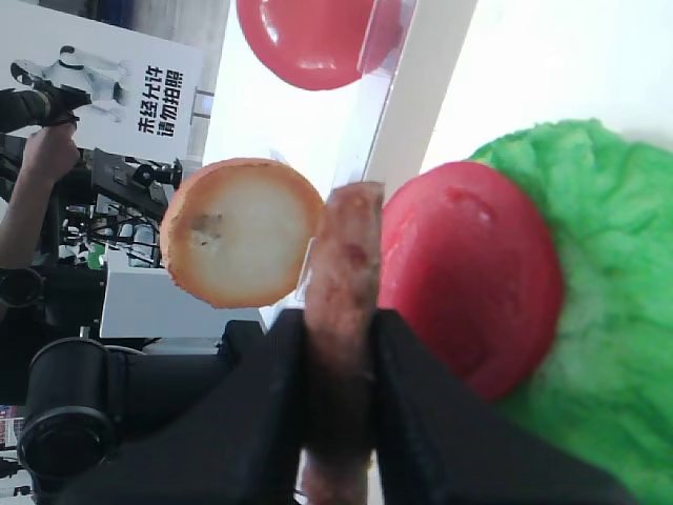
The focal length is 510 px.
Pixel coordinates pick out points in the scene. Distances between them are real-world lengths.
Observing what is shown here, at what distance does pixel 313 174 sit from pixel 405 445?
1.011 feet

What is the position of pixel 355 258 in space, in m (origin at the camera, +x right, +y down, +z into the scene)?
(0.004, 0.005, 0.111)

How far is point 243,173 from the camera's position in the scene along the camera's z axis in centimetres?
28.3

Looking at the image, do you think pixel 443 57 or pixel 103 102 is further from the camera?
pixel 103 102

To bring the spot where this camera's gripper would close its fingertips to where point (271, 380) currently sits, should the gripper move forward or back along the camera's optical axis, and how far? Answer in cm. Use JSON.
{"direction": "back", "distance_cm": 3.7}

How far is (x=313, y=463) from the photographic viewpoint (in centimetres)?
10.8

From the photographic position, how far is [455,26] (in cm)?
22.3

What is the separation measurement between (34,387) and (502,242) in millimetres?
392

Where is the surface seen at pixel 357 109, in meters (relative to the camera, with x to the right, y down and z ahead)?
(0.011, -0.077, 0.313)

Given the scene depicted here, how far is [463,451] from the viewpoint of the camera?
6.3 centimetres

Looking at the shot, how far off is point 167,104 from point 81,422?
2.73 meters

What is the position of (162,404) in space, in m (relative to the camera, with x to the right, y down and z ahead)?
(-0.139, 0.132, 0.405)

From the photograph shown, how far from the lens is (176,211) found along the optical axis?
0.28m

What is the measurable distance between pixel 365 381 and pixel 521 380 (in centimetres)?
6.5

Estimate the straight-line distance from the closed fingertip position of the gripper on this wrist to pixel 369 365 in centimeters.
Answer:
1.9

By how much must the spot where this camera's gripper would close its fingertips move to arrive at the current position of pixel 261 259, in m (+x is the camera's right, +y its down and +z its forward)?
(-0.046, -0.012, 0.180)

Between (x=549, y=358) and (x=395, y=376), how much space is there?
0.07m

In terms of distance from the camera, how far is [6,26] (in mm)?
2498

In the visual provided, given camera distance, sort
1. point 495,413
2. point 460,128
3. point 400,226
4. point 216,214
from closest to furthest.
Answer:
1. point 495,413
2. point 400,226
3. point 460,128
4. point 216,214

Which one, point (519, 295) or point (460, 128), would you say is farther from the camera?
point (460, 128)

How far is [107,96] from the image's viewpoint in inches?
108.54

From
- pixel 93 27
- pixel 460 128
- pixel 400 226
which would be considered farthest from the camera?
pixel 93 27

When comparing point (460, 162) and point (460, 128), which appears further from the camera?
point (460, 128)

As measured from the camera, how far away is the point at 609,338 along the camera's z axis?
127mm

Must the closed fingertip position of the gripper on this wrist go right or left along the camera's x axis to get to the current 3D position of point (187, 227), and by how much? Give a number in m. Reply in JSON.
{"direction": "left", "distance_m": 0.082}

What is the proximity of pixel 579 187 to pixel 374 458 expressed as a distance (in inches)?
3.49

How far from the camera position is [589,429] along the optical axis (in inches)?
5.09
